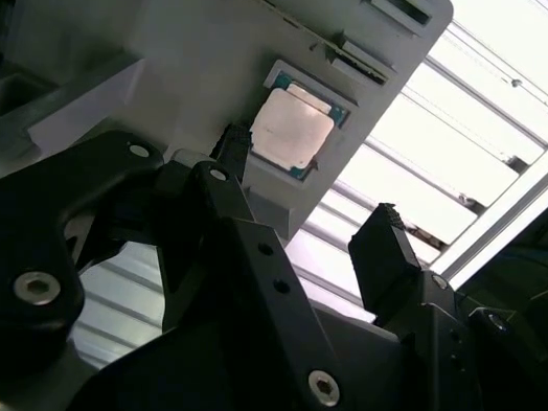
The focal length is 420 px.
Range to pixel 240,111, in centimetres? 26.0 cm
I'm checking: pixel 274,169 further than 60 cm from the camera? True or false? false
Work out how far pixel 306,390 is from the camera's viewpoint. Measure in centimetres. 6.0 cm
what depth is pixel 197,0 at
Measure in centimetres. 22.9 cm
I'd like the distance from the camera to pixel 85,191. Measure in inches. 3.4 in
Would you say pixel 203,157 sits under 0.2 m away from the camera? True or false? true
